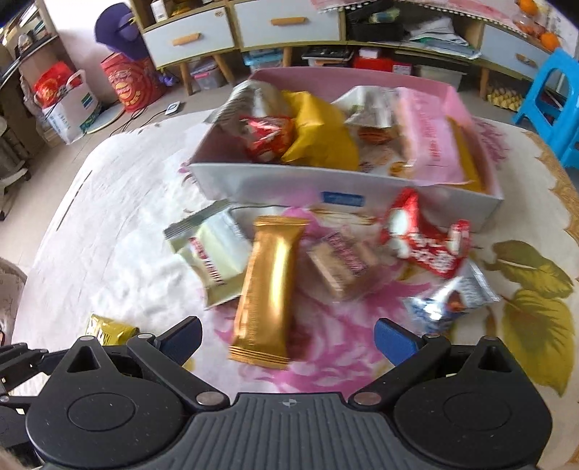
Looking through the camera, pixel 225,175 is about 202 millimeters away.
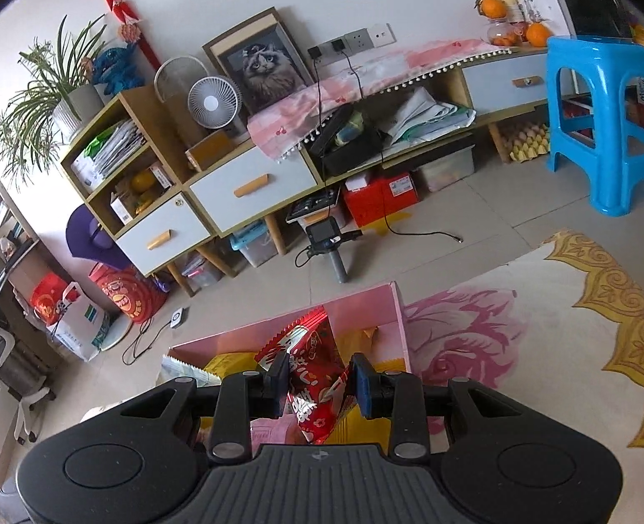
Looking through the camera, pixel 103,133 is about 774 millimeters away.
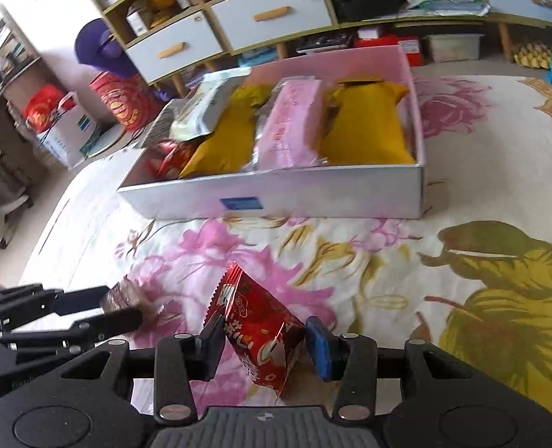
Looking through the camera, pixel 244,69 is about 242 millimeters away.
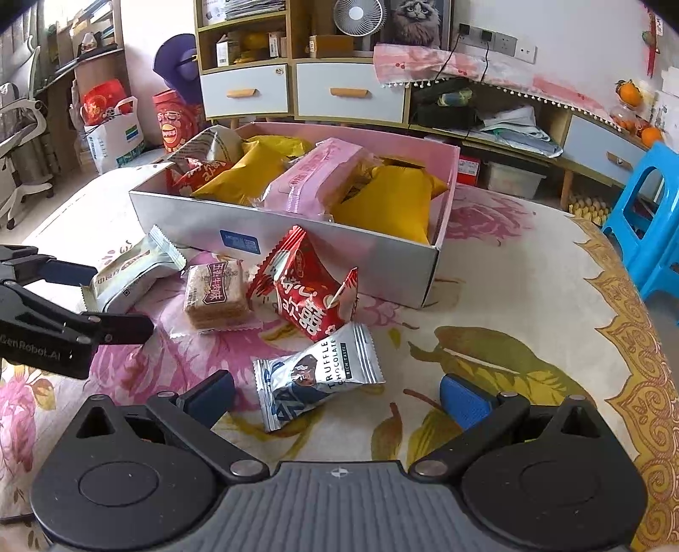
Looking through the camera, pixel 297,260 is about 167 millimeters away.
